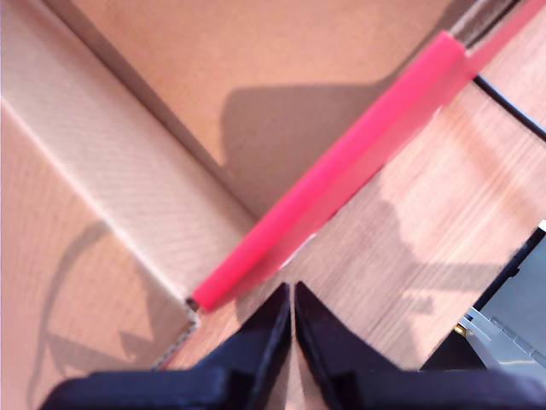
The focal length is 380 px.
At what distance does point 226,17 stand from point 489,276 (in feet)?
0.626

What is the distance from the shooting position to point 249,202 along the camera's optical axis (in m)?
0.207

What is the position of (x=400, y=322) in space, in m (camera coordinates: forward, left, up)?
(0.194, -0.059, -0.055)

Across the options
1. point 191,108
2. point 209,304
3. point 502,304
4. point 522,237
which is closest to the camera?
point 209,304

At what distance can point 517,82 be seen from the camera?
18.7 cm

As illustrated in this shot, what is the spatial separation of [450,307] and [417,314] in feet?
0.052

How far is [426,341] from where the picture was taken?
0.192 metres

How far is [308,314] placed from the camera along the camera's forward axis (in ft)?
0.344

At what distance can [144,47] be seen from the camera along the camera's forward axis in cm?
22.1

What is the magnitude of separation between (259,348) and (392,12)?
0.590 ft

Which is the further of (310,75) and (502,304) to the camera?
(502,304)

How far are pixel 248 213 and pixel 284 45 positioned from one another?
0.091 metres

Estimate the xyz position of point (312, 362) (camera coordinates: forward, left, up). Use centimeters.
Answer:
(9.3, -0.7, -3.6)

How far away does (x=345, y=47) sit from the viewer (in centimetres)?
19.9

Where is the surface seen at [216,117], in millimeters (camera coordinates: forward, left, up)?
(212, 36, 53)

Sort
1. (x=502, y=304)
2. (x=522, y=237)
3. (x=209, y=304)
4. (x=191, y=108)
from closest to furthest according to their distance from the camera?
(x=209, y=304) → (x=522, y=237) → (x=191, y=108) → (x=502, y=304)

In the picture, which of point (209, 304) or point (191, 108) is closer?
point (209, 304)

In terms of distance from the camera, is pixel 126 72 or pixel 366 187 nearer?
pixel 366 187

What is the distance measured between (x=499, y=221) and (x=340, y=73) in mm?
107

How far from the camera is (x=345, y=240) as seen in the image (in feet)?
0.655

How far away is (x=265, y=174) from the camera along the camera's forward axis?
8.12 inches

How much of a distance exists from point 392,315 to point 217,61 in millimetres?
164

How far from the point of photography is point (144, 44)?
0.725 feet
